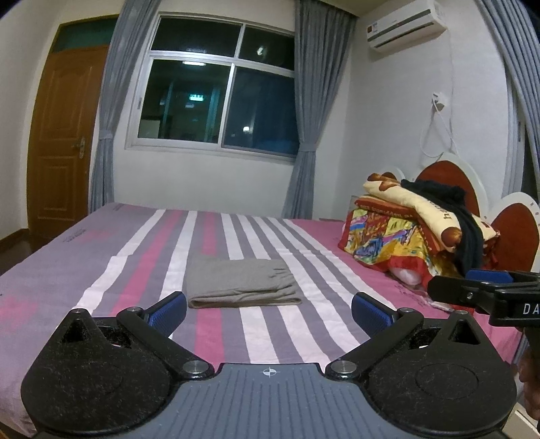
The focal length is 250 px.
Q: Find the distance between the spot at pixel x=344, y=91 and the camera. (in millimeters) No need to be exact.
A: 2254
Q: Compared to the black garment at x=466, y=236, how much farther from the lens is the spot at pixel x=467, y=148 (millimeters)? No need to be exact.
A: 334
Q: please estimate depth for the striped bed at x=101, y=270
(in millimeters) No need to be exact.
A: 605
